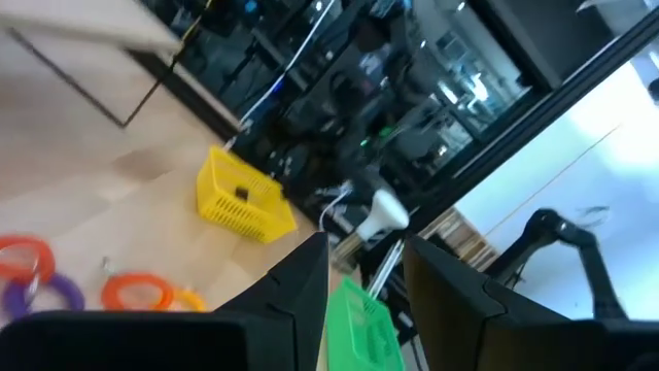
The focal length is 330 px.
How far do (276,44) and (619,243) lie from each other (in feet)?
6.099

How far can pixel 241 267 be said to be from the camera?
0.462 metres

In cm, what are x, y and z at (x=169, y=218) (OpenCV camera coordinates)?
(-20.6, 3.8, 41.9)

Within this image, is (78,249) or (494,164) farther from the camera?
(494,164)

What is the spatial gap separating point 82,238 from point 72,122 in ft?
0.598

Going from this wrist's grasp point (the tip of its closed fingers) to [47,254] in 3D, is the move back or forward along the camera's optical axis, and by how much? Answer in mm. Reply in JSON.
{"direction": "forward", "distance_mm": 151}

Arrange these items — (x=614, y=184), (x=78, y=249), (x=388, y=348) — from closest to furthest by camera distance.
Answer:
(x=78, y=249), (x=388, y=348), (x=614, y=184)

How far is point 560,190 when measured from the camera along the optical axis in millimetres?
1779

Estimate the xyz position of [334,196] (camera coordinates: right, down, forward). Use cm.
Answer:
(0.4, 1.8, 76.6)

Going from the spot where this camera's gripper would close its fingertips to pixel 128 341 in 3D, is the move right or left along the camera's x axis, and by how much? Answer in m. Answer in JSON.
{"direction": "left", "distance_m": 0.032}

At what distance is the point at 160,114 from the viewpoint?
588mm

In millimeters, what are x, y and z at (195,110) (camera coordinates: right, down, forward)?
(-297, -168, 719)

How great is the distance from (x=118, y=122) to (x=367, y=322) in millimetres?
508

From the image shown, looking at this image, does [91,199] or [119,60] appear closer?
[91,199]

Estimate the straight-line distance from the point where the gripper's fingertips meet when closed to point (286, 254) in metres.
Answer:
0.502

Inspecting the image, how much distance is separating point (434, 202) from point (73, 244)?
2.036 ft

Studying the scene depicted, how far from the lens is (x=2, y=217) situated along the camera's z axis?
0.268 metres

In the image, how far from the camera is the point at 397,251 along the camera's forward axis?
0.792 meters

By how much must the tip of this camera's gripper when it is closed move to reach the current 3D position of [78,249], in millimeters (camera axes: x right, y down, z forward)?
(-239, 36, 188)

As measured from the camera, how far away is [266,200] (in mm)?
606

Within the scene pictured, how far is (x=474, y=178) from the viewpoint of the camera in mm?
677

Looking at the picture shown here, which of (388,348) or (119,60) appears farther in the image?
(119,60)

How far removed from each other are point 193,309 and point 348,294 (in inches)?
11.25

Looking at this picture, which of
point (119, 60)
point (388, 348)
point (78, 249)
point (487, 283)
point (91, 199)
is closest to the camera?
point (487, 283)

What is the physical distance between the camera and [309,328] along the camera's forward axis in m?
0.070

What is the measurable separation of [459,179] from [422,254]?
2.124 feet

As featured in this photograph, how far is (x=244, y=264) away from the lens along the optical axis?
473 millimetres
